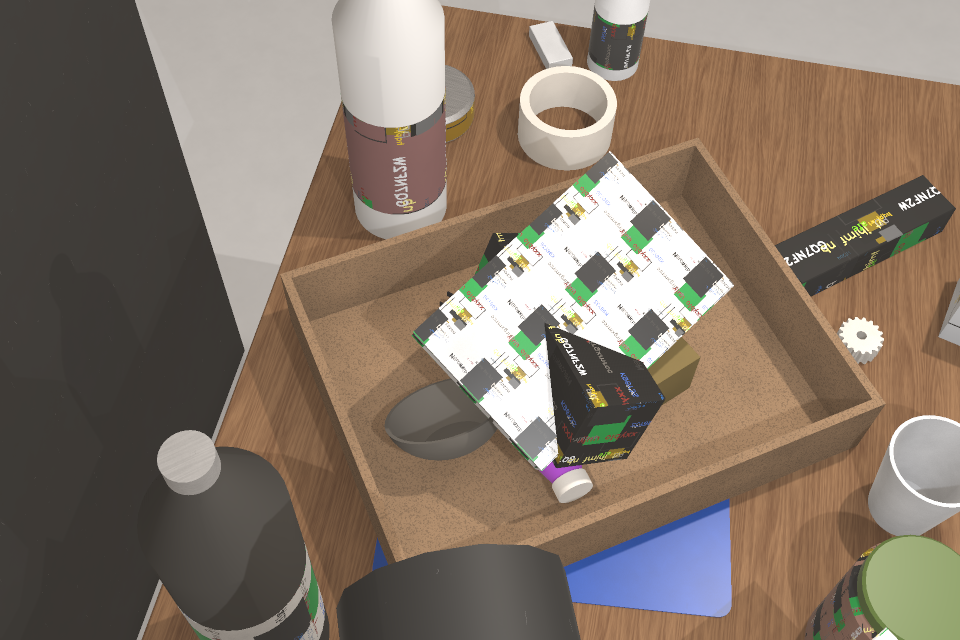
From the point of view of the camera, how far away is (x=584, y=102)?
3.669 feet

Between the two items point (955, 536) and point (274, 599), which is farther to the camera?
point (955, 536)

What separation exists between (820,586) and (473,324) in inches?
13.43

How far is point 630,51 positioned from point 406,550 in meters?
0.562

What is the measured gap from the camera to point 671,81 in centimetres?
115.4

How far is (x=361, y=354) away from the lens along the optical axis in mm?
965

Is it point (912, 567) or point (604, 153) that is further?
point (604, 153)

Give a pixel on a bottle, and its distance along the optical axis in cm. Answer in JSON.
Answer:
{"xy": [229, 544], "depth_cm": 60.4}

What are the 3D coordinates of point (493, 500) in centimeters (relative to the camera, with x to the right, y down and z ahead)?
(1.1, 14.6, 89.3)

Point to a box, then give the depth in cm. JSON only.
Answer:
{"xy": [866, 235], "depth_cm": 100.3}

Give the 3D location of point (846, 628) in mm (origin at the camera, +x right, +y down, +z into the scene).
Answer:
(248, 209, 747)

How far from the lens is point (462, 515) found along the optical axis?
886 millimetres

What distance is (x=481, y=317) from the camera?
0.833 meters

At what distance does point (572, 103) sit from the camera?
1126 millimetres

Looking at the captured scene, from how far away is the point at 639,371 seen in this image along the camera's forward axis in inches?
32.80

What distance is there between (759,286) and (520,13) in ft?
5.415

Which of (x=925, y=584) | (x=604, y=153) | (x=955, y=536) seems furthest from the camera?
(x=604, y=153)

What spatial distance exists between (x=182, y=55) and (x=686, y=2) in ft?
3.717

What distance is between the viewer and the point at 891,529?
88.0 cm
